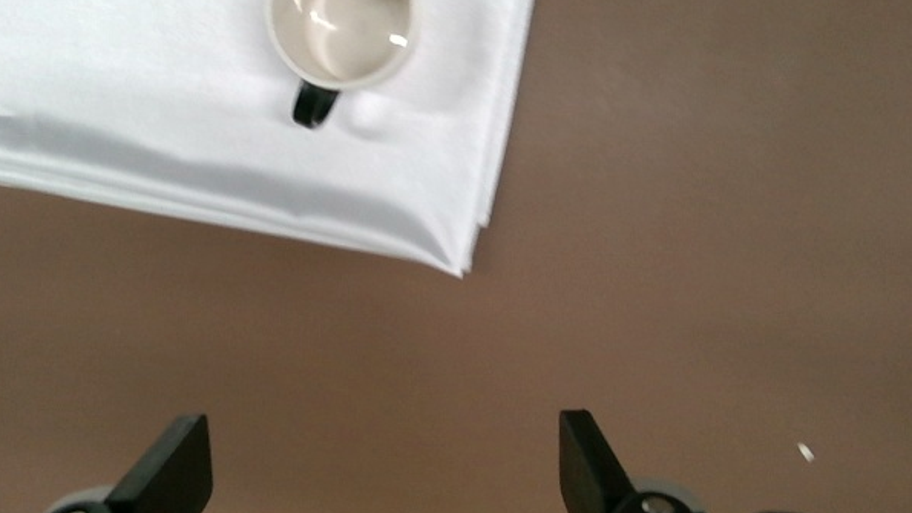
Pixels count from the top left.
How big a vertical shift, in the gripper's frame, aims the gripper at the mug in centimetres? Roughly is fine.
A correction of 17 centimeters up.
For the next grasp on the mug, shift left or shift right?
From what I can see, left.
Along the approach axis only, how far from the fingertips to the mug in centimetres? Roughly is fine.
Something like 30 centimeters.
